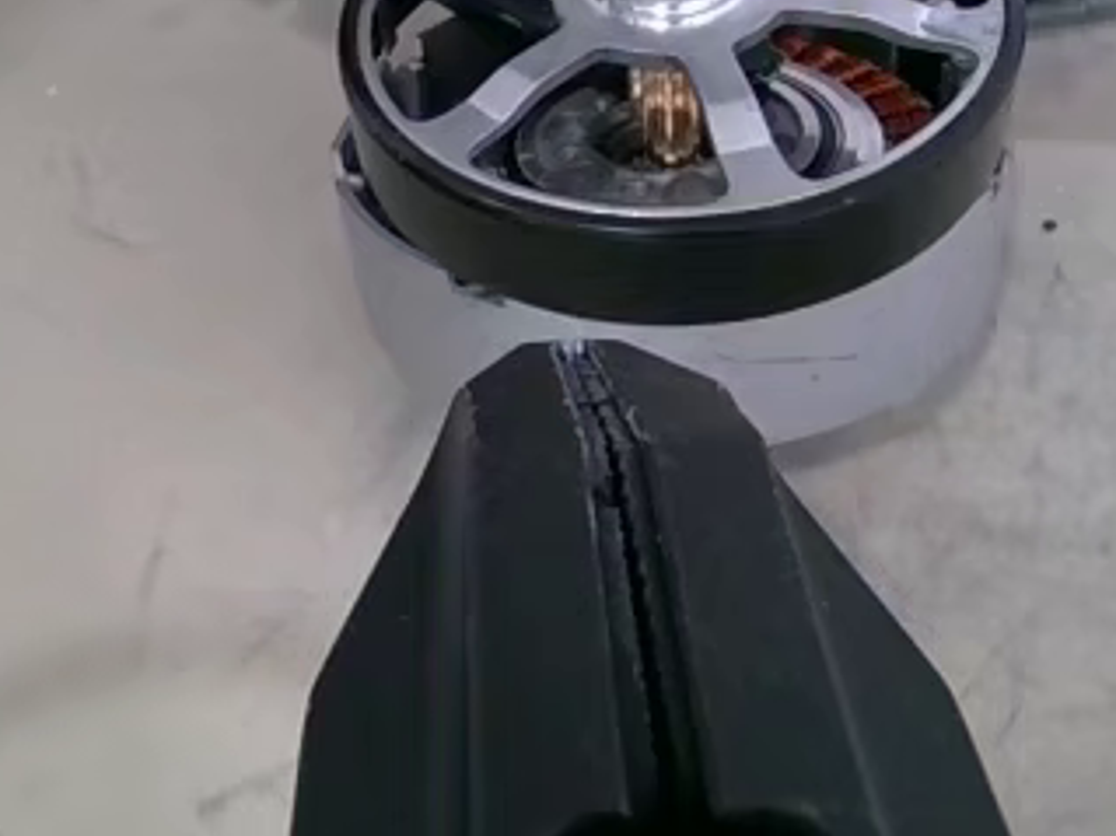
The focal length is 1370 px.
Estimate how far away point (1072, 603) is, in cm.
17.4
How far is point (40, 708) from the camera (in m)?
0.18
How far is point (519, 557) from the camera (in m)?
0.07
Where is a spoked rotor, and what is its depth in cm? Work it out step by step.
Position in the image: (673, 71)
Endpoints: (344, 75), (1012, 75)
Size in pixels = 1012 - 344 = 668 px
Physical size: about 8.1 cm
Distance from the camera = focal length * physical size / size in pixels = 1370 * 8.1 / 668 = 16.6 cm
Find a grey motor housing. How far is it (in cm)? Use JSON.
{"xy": [743, 358], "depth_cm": 16.7}
